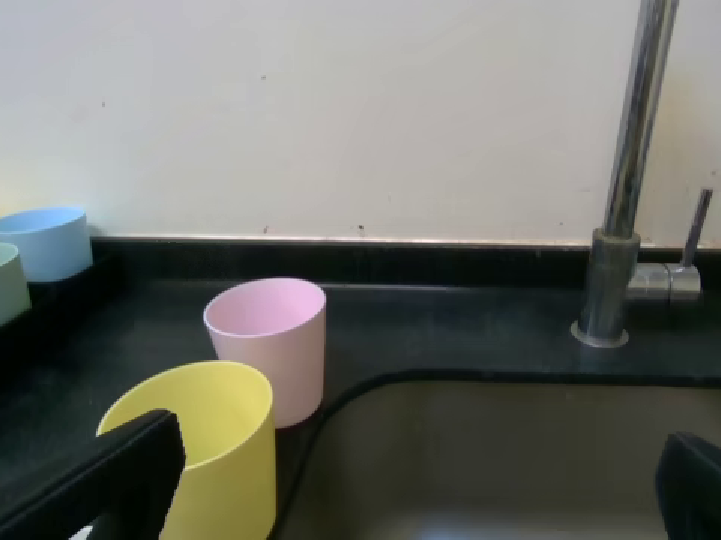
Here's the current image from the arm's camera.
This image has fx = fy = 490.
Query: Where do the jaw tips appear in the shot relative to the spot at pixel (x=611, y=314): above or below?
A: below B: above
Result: A
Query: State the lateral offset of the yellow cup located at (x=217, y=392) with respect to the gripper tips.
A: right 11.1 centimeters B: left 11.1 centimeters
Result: B
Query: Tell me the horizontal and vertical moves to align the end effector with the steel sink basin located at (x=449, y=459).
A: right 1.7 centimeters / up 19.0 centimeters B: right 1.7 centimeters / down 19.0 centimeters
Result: B
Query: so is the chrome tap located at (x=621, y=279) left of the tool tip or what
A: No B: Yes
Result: A
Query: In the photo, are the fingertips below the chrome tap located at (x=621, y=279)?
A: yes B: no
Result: A
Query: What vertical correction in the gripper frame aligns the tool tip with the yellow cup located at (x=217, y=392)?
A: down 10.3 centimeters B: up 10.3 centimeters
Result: A
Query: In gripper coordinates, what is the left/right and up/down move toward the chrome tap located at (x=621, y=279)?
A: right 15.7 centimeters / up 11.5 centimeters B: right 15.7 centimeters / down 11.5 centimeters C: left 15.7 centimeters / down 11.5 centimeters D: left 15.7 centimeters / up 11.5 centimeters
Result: B
